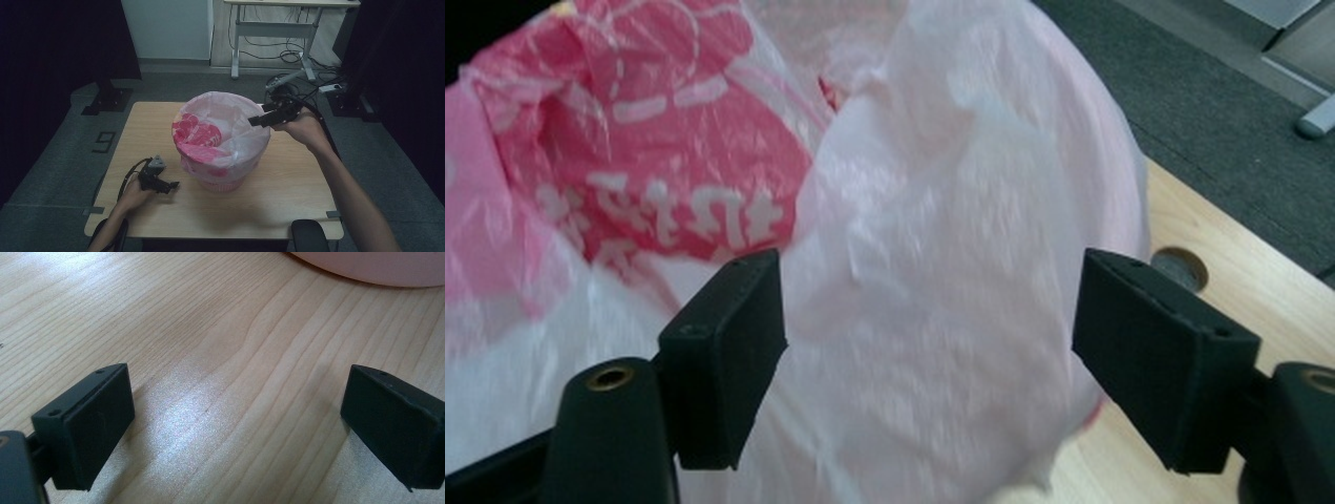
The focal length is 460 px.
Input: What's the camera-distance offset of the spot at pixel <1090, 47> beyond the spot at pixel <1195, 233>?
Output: About 102 centimetres
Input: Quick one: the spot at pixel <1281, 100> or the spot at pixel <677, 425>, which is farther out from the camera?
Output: The spot at pixel <1281, 100>
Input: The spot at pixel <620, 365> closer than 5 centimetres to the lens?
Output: No
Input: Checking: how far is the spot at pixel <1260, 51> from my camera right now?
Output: About 141 centimetres
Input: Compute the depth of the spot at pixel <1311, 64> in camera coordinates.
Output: About 138 centimetres
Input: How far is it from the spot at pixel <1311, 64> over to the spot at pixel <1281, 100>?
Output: About 19 centimetres
